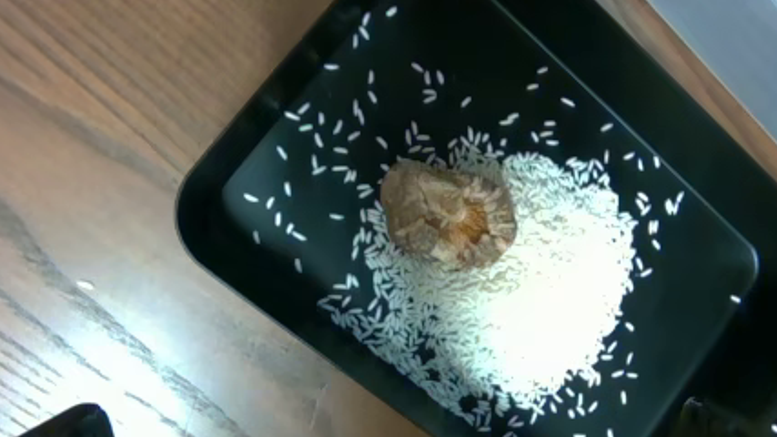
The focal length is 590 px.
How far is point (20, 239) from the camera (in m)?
0.245
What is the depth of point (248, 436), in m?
0.268
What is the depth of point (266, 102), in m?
0.254
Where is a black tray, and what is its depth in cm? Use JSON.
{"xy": [495, 20], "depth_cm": 28.3}
